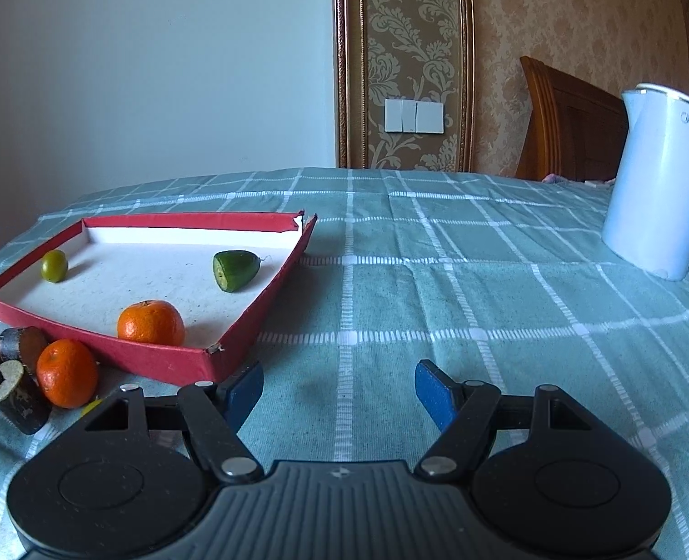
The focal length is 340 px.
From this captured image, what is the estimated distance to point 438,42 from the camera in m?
0.736

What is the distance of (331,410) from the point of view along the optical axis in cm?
16.6

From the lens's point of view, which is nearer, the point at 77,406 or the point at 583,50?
the point at 77,406

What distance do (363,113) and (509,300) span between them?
696 mm

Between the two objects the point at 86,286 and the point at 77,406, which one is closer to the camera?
the point at 77,406

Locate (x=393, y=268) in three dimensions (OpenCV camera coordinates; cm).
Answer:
(4.3, -1.0, 29.4)

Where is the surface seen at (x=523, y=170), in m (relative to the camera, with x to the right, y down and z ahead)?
(0.604, -0.370, 0.996)

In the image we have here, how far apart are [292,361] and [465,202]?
0.370 m

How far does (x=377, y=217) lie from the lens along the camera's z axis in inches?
15.74

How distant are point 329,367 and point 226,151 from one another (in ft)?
2.631

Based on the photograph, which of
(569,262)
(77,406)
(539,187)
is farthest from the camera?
(539,187)

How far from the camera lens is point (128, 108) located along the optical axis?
27.03 inches

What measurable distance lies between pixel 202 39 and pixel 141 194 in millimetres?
463

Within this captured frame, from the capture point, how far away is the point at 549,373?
180 millimetres

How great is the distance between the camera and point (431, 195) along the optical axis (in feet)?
1.591

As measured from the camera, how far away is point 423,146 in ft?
2.859

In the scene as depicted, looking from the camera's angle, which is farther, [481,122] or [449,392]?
[481,122]

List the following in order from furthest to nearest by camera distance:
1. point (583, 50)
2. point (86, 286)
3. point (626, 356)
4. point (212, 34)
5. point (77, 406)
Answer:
point (583, 50) → point (212, 34) → point (86, 286) → point (626, 356) → point (77, 406)

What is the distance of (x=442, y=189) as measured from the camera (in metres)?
0.513

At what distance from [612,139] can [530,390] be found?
1.425 m

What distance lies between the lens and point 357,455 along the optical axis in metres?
0.142

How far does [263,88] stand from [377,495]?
3.013ft

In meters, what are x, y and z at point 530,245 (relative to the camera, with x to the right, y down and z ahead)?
(0.209, -0.040, 0.342)
